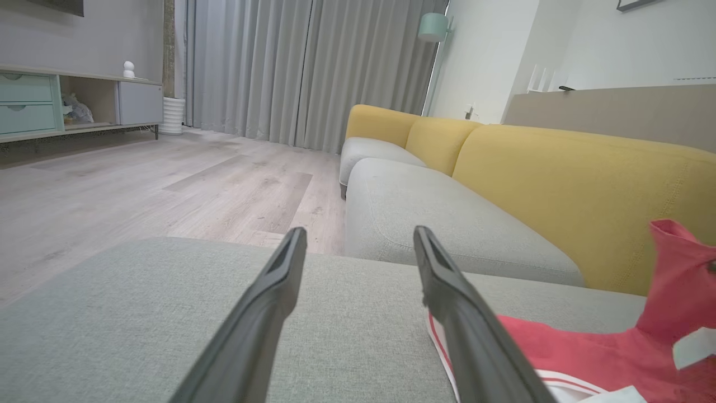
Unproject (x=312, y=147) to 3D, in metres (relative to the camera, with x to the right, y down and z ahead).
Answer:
(-0.579, -0.860, 3.580)

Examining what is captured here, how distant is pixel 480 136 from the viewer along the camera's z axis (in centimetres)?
143.0

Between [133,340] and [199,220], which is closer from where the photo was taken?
[133,340]

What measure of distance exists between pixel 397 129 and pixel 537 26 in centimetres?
135.3

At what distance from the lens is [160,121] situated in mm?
2392

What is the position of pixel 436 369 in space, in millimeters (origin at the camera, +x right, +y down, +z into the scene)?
(70, 139, 239)

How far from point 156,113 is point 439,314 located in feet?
9.801

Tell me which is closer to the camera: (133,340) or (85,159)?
(133,340)

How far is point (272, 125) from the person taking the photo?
3454mm

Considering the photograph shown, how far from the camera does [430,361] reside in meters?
0.247

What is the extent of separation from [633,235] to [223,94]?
3825mm

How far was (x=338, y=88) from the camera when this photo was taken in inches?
132.18

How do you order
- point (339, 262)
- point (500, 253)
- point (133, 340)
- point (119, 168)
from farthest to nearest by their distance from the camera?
point (119, 168), point (500, 253), point (339, 262), point (133, 340)

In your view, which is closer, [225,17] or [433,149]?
[433,149]

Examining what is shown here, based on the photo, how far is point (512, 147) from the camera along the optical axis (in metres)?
1.129

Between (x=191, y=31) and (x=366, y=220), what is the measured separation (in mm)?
3672

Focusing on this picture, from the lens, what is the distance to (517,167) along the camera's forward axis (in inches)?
42.00

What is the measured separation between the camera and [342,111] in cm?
345.2

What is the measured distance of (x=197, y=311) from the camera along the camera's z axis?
0.850 ft

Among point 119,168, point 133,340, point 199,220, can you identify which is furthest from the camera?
point 119,168

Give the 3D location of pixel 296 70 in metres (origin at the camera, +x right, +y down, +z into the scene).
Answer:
(-0.725, -1.718, 3.260)

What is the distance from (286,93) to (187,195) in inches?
92.85

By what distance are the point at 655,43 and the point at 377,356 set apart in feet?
5.836
